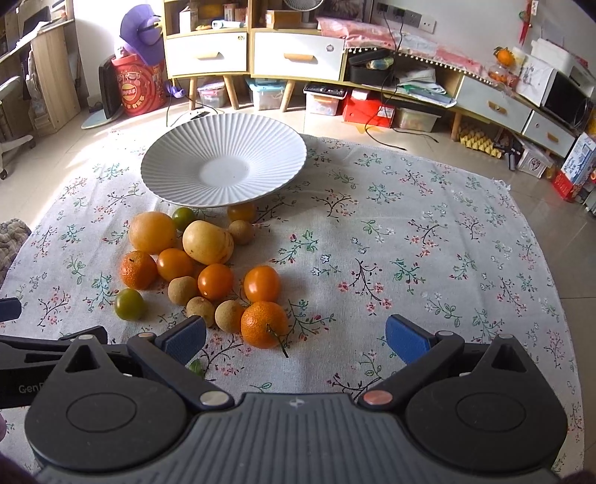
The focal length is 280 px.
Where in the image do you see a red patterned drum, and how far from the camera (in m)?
(138,89), 0.995 m

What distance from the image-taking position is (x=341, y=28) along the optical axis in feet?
2.602

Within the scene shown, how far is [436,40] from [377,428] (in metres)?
1.532

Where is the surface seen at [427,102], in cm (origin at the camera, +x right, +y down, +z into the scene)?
(56.8, -64.7, 96.6)

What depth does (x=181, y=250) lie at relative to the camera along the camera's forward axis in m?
0.256

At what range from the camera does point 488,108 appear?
913 millimetres

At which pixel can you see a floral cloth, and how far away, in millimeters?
(410, 241), 292 millimeters

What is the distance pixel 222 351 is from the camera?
20.6cm

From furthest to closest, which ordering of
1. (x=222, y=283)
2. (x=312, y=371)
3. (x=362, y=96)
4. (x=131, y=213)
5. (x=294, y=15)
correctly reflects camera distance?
(x=362, y=96) > (x=294, y=15) > (x=131, y=213) > (x=222, y=283) > (x=312, y=371)

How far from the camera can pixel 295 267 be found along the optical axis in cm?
25.5

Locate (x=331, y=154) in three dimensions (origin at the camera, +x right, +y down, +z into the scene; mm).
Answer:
(51, -140, 376)

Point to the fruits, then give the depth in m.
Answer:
(215, 282), 0.220 m

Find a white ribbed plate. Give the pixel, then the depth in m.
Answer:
[224, 169], 0.338 m

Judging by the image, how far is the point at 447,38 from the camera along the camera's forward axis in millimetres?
890

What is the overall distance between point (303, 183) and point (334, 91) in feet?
3.020

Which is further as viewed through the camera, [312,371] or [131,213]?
[131,213]

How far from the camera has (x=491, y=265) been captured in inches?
11.07

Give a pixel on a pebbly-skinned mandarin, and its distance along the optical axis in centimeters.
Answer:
[263, 324], 19.3 centimeters

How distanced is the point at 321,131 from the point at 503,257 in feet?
2.980

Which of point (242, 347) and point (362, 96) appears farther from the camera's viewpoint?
point (362, 96)

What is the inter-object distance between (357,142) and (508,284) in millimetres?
880

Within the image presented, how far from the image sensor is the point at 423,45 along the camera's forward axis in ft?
2.664
